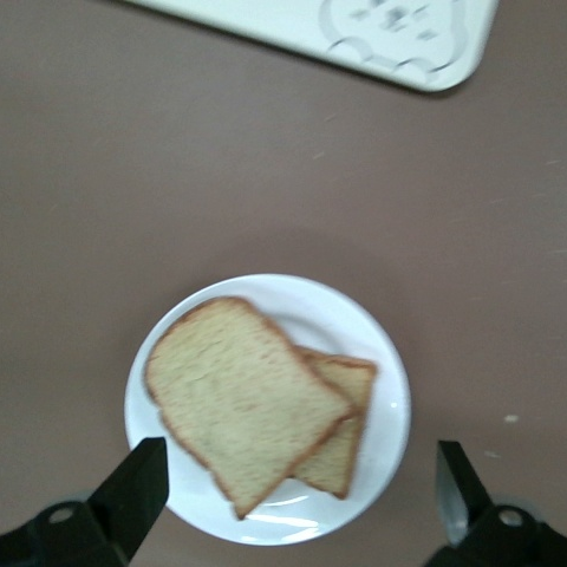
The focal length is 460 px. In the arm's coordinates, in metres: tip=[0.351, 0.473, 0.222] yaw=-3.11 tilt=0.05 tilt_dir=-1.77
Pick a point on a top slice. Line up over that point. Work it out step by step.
Top slice: pixel (239, 396)
Spot straight below the gripper: (317, 341)
Offset right in the picture: about -0.058 m
Offset up in the picture: about -0.033 m
Picture right, in the arm's axes = (cos(yaw), sin(yaw)) = (cos(-3.11), sin(-3.11)) = (-1.000, -0.032)
Picture up, in the arm's axes = (-sin(yaw), cos(yaw)) = (0.032, -1.000)
Move = offset right * picture right + offset up * picture up = -0.058 * (-1.000, -0.032) + (-0.033) * (0.032, -1.000) = (0.057, 0.035) m
Target = tip + move = (0.351, 0.473) + (0.057, 0.035) = (0.408, 0.508) m
Length of the move = sqrt(0.057^2 + 0.035^2) = 0.067 m
Already lined up (within 0.02 m)? 0.067 >= 0.02, so no
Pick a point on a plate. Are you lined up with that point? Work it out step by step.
Plate: pixel (383, 354)
Spot straight below the gripper: (317, 341)
Offset right in the picture: about 0.053 m
Offset up in the picture: about -0.010 m
Picture right, in the arm's axes = (cos(yaw), sin(yaw)) = (cos(-3.11), sin(-3.11)) = (-1.000, -0.032)
Picture up, in the arm's axes = (-sin(yaw), cos(yaw)) = (0.032, -1.000)
Move = offset right * picture right + offset up * picture up = 0.053 * (-1.000, -0.032) + (-0.010) * (0.032, -1.000) = (-0.053, 0.008) m
Target = tip + move = (0.351, 0.473) + (-0.053, 0.008) = (0.298, 0.481) m
Length of the move = sqrt((-0.053)^2 + 0.008^2) = 0.054 m
Lined up (within 0.02 m)? 0.054 >= 0.02, so no
